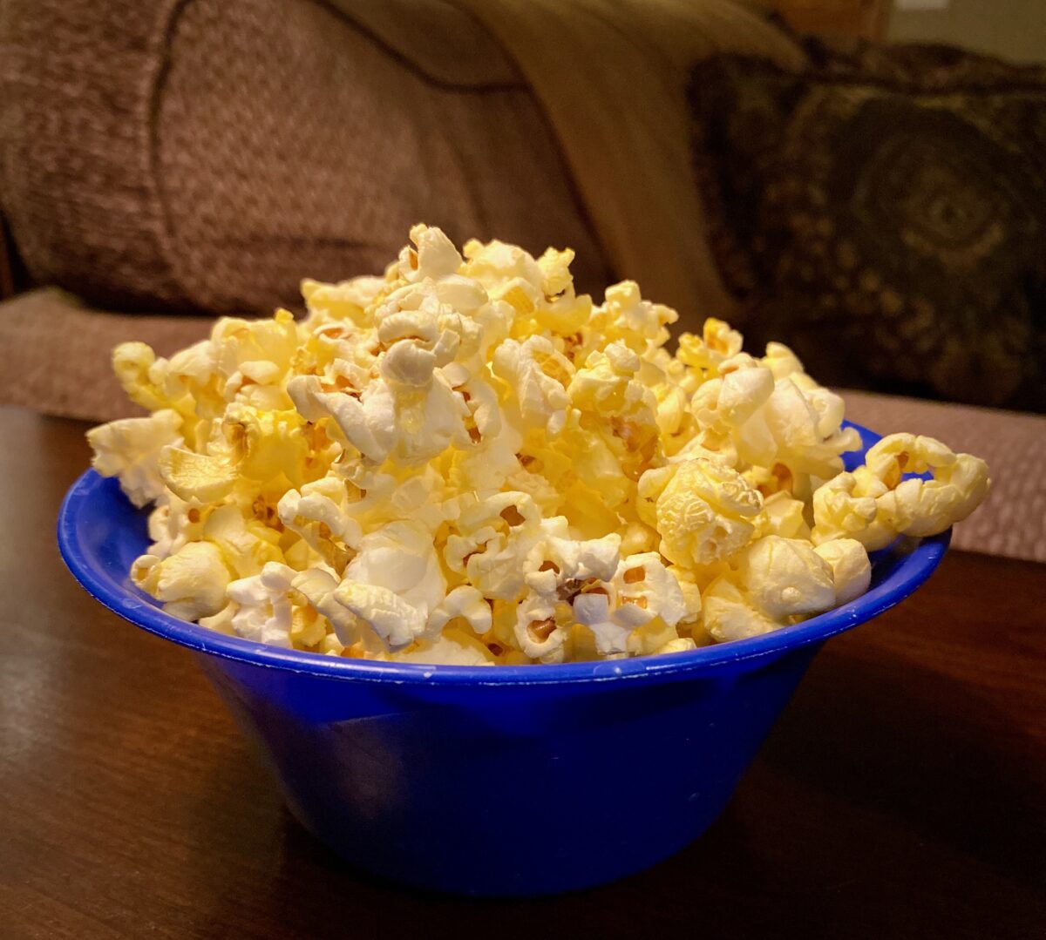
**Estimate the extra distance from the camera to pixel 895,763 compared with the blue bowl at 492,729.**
approx. 7.1 cm

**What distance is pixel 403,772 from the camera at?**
approx. 26.0 cm

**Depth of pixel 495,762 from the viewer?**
approx. 25.6 cm

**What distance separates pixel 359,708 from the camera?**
approx. 25.0 cm

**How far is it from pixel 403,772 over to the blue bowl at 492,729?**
approx. 2.1 cm

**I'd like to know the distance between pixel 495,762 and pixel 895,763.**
approx. 10.6 cm

